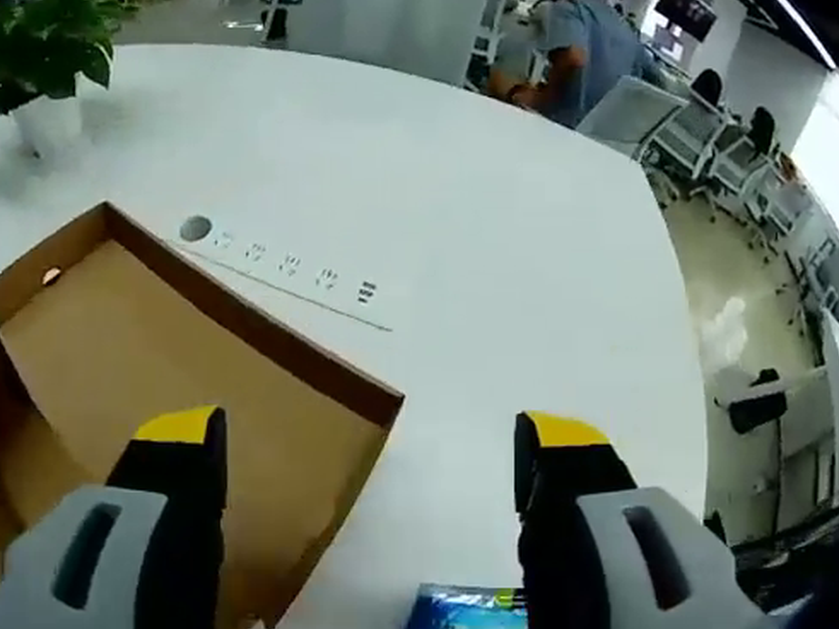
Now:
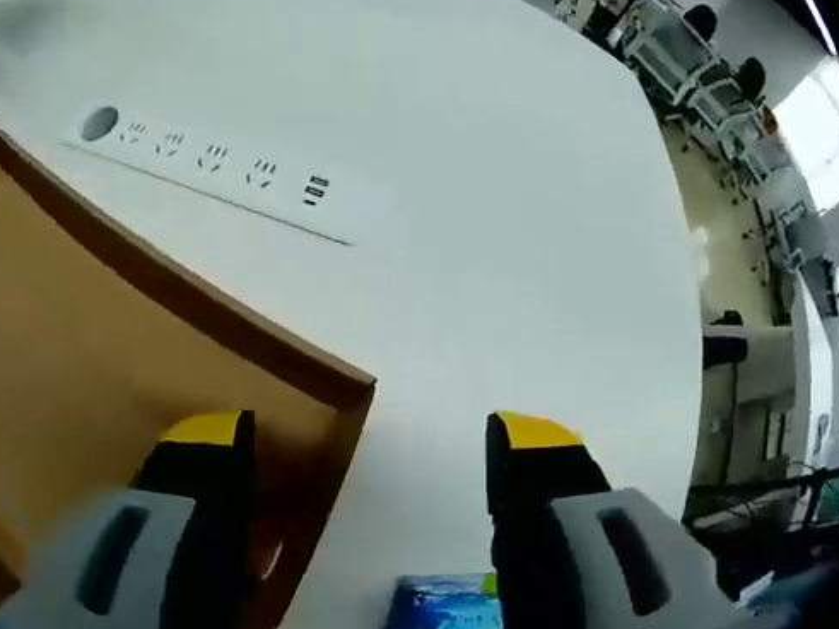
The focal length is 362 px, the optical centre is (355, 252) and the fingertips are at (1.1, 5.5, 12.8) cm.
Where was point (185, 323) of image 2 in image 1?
[279, 367]
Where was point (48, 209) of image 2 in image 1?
[177, 287]
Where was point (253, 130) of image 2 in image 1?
[314, 237]
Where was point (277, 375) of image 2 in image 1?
[343, 403]
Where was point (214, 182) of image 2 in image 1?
[291, 282]
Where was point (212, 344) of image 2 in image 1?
[297, 382]
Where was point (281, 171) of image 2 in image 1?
[341, 278]
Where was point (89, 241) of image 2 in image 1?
[208, 307]
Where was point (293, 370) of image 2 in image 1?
[355, 398]
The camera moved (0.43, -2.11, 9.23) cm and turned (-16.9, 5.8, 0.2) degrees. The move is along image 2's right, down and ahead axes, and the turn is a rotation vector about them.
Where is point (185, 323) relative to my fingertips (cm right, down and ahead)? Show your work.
Match in image 1: (279, 367)
Lens distortion: too large to triangulate
Depth by eye ~ 14.2 cm
Right of the camera ~ -7.4 cm
Down from the camera ~ 3.1 cm
From the fingertips = (right, down, depth) - fingertips = (-7.4, 3.1, 14.2) - (1.1, 5.5, 12.8) = (-8.5, -2.4, 1.4) cm
Is that point where the fingertips would close? no
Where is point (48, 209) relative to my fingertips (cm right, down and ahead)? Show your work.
Match in image 1: (177, 287)
Lens distortion: too large to triangulate
Depth by eye ~ 14.1 cm
Right of the camera ~ -16.5 cm
Down from the camera ~ -2.3 cm
From the fingertips = (right, down, depth) - fingertips = (-16.5, -2.3, 14.1) - (1.1, 5.5, 12.8) = (-17.6, -7.8, 1.3) cm
Is that point where the fingertips would close? no
